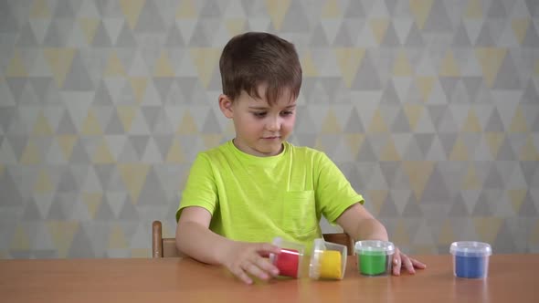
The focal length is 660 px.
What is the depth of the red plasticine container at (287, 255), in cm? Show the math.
Edge pixels: (282, 238), (282, 276)
True size: about 6.1 cm
Size in pixels = 276 - 238 = 38 px
Depth = focal length * true size / size in pixels = 660 * 6.1 / 38 = 105.9 cm
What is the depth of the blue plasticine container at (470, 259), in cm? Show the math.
Edge pixels: (449, 251), (491, 251)
True size: about 6.8 cm
Size in pixels = 491 - 449 = 42 px
Depth = focal length * true size / size in pixels = 660 * 6.8 / 42 = 106.9 cm
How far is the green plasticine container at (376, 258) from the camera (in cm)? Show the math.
Edge pixels: (354, 251), (394, 251)
True size: about 6.6 cm
Size in pixels = 394 - 354 = 40 px
Depth = focal length * true size / size in pixels = 660 * 6.6 / 40 = 108.9 cm
